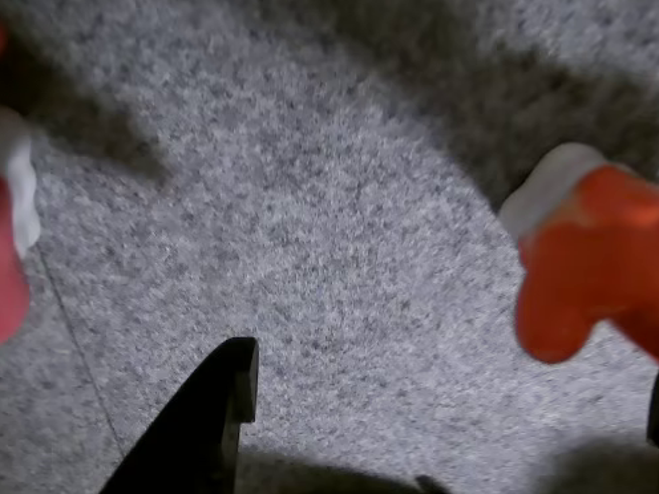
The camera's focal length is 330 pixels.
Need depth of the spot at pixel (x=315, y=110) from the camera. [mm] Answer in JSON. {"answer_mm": 128}
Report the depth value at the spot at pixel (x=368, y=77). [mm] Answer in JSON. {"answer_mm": 125}
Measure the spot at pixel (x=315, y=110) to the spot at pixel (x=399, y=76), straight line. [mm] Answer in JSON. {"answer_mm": 35}
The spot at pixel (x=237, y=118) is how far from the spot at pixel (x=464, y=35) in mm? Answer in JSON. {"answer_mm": 92}
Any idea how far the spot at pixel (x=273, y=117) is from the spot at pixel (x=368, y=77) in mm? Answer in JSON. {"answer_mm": 41}
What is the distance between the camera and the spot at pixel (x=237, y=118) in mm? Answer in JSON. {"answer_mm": 126}
